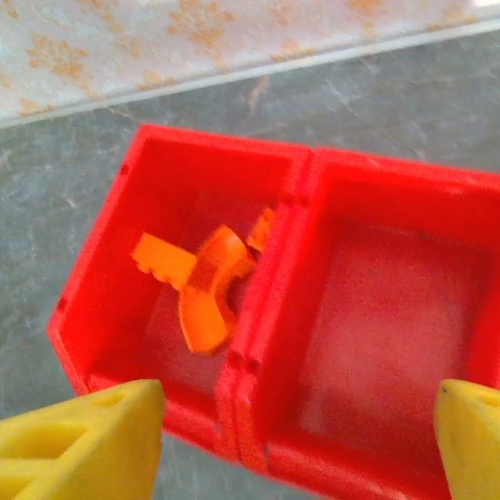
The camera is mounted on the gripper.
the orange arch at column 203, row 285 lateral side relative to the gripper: left
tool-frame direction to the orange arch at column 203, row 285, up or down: down
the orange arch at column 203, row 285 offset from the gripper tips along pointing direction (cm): 16.1
